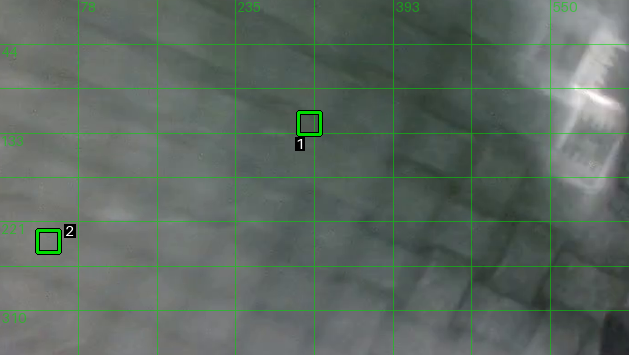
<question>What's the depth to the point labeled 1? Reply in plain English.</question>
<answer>Depth: 12.3 cm.</answer>
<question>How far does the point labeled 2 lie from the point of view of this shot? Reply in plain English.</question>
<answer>About 13.0 cm.</answer>
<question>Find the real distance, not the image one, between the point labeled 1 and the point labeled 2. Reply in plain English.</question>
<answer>Estimated: 4.4 cm.</answer>
